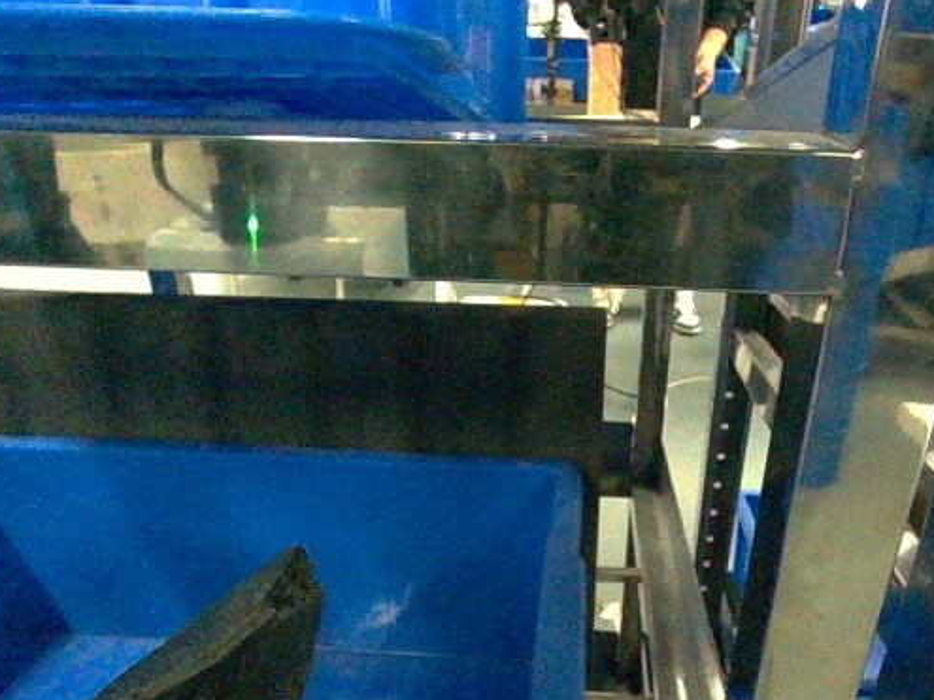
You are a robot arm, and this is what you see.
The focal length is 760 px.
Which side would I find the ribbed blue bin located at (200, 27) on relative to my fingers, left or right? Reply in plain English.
The ribbed blue bin located at (200, 27)? left.
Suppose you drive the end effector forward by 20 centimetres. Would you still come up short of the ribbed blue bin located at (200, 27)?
no
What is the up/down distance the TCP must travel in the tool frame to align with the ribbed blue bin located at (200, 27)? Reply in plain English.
The ribbed blue bin located at (200, 27) is 5.8 centimetres up.
